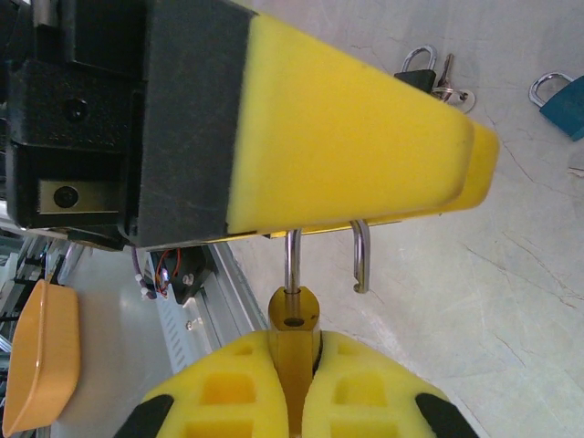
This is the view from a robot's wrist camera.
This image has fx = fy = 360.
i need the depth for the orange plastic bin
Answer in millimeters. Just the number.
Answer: 535
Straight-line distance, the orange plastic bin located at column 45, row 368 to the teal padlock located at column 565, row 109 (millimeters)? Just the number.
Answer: 679
